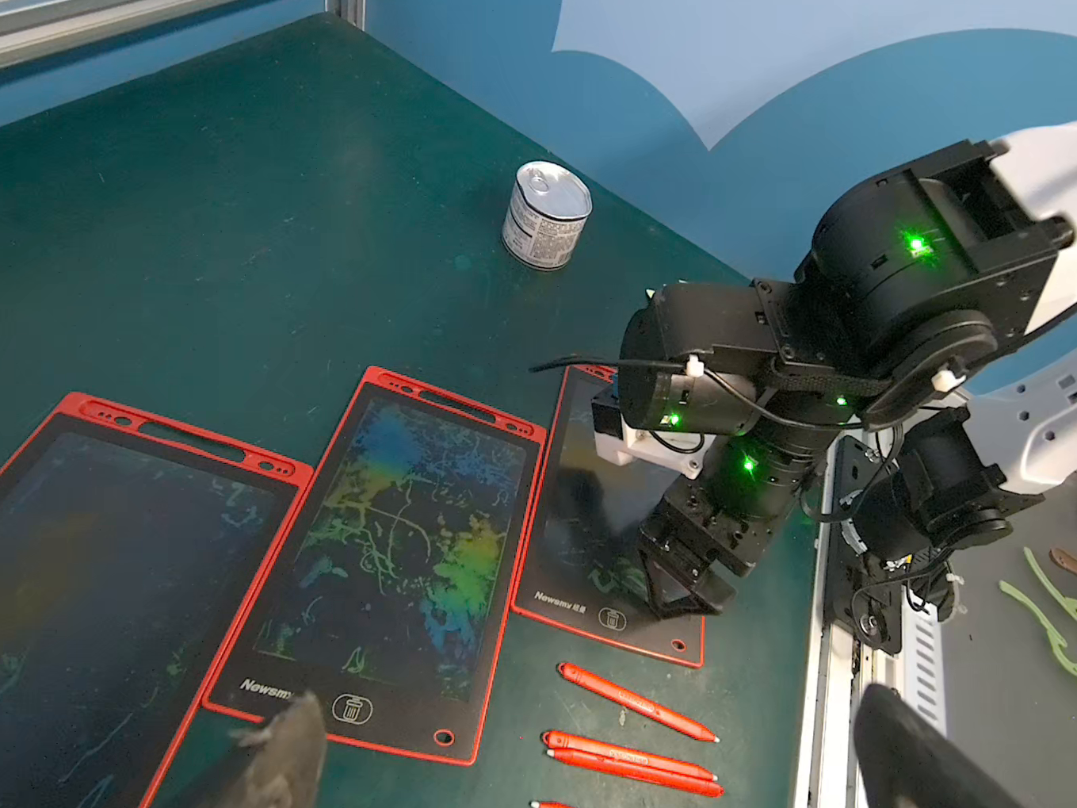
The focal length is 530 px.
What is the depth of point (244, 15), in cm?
52.5
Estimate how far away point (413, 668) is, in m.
0.31
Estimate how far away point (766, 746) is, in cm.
36.0
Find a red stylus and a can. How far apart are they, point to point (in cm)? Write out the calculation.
Red stylus: at (591, 682), depth ≈ 33.8 cm
Can: at (544, 220), depth ≈ 47.7 cm
Gap across the image ≈ 31.8 cm
Depth gap = 47.7 − 33.8 = 13.9 cm
Straight-line distance = √(gap across the image² + depth gap²) = √(31.8² + 13.9²) = 34.7 cm
